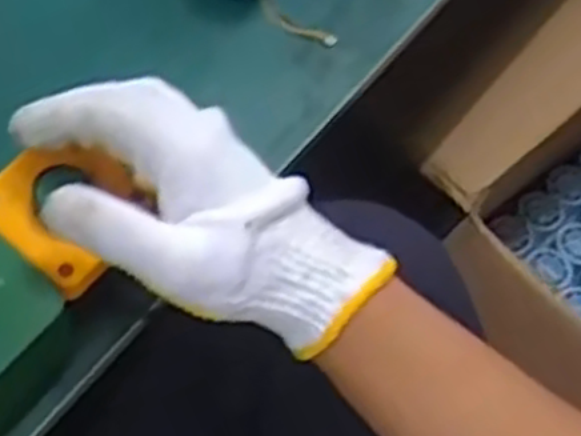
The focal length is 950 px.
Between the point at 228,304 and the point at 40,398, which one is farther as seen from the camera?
the point at 40,398

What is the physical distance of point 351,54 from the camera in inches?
22.54

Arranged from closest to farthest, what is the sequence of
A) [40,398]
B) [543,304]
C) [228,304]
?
[228,304] < [40,398] < [543,304]

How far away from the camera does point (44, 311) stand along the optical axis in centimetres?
41.2

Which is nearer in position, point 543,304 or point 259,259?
point 259,259

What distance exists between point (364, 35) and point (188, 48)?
10.5cm

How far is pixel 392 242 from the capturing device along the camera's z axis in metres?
0.559

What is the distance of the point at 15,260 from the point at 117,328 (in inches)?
2.96

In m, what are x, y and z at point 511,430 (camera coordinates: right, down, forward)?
(0.098, 0.096, 0.443)

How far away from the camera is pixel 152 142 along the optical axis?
0.411 m

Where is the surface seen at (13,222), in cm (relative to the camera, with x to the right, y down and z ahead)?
(-13.1, 0.2, 43.9)

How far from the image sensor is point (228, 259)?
415mm

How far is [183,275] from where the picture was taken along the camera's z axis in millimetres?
412

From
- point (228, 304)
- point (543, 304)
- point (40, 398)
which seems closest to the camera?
point (228, 304)

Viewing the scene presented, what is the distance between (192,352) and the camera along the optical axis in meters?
0.540

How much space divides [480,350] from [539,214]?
883 millimetres

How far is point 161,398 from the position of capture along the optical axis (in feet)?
1.805

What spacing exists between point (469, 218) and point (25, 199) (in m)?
0.522

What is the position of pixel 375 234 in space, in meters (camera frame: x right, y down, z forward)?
(0.047, 0.010, 0.561)

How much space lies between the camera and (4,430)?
0.462 meters

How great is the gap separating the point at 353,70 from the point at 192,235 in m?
0.199

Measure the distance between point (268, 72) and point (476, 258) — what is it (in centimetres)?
36.9
